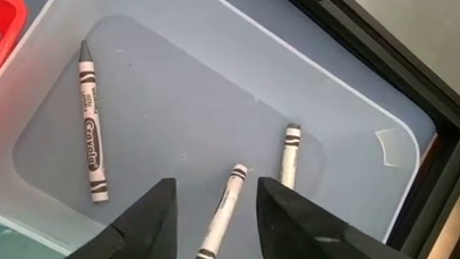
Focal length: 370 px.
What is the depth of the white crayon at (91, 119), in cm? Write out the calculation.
Actual size ≈ 8.8 cm
Edge pixels: (83, 41), (100, 201)
Size in the image = √((100 - 83)² + (201 - 41)²) = 161 px
Distance = focal length × actual size / size in the image = 370 × 8.8 / 161 = 20.2 cm
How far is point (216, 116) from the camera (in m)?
0.222
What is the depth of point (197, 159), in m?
0.218
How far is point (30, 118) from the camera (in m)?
0.199
